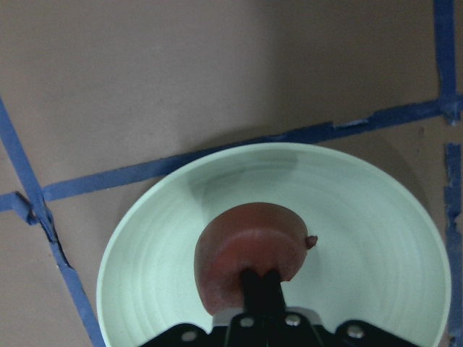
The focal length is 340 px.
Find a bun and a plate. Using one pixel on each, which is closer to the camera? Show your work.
Bun: pixel (246, 241), depth ≈ 15.2 cm
Plate: pixel (375, 216), depth ≈ 19.0 cm
Depths: 15.2 < 19.0
Closer: bun
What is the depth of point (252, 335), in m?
0.107
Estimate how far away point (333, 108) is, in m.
0.183
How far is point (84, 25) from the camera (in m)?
0.171
